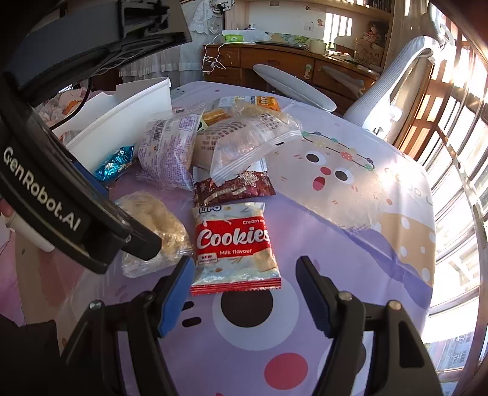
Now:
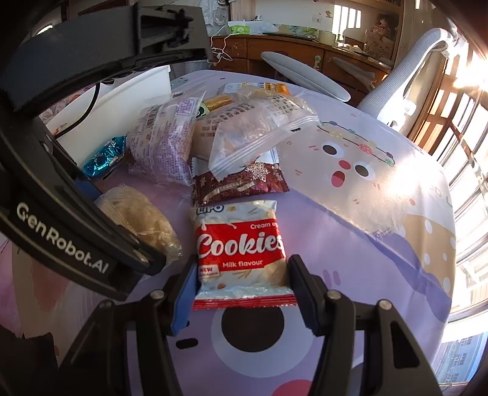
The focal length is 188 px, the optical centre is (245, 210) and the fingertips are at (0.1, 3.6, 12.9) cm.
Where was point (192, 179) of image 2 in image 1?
[193, 185]
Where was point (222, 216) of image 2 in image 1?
[220, 214]
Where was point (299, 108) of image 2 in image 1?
[284, 124]
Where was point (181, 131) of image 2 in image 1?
[184, 144]
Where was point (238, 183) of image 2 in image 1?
[233, 188]
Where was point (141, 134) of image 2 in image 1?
[149, 146]
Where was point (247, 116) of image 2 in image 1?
[240, 134]
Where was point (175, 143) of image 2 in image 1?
[179, 154]
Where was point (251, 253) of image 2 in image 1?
[243, 244]
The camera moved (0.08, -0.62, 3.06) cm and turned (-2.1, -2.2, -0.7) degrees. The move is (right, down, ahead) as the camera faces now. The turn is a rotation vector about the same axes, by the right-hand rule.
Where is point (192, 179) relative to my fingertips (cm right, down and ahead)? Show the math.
Same point in image 1: (193, 185)
Lens distortion: small
With the camera's turn undone = (193, 185) rotated by (2.1, 2.2, 0.7) degrees = (201, 178)
Parallax in x = 201 - 192 = 9 px, too small to triangulate
Depth by eye: about 16.0 cm
Right of the camera: about -4.7 cm
Down from the camera: about -2.7 cm
Offset = (right, down, depth) - fingertips = (-4.7, -2.7, 16.0) - (0.1, 3.6, 12.9) = (-4.8, -6.3, 3.1) cm
Between the fingers? no
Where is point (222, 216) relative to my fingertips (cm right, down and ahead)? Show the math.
Same point in image 1: (220, 214)
Lens distortion: small
With the camera's turn undone = (220, 214) rotated by (2.1, 2.2, 0.7) degrees = (227, 207)
Parallax in y = 207 - 216 = -9 px, too small to triangulate
Depth by eye: about 13.0 cm
Right of the camera = (x - centre x) * depth / focal length = (222 - 245) * 13.0 / 188 = -1.6 cm
Down from the camera = (y - centre y) * depth / focal length = (216 - 210) * 13.0 / 188 = 0.4 cm
Offset = (right, down, depth) - fingertips = (-1.6, 0.4, 13.0) - (0.1, 3.6, 12.9) = (-1.7, -3.2, 0.1) cm
Between the fingers? no
